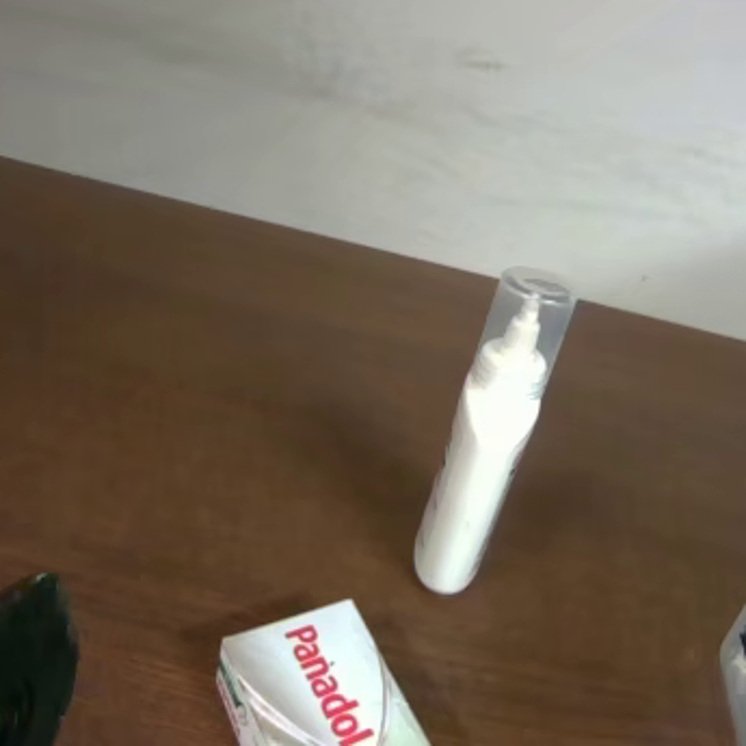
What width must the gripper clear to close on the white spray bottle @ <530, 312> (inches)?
Around 1.1 in, I'd say.

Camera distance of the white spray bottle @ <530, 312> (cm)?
That's 25.7 cm.

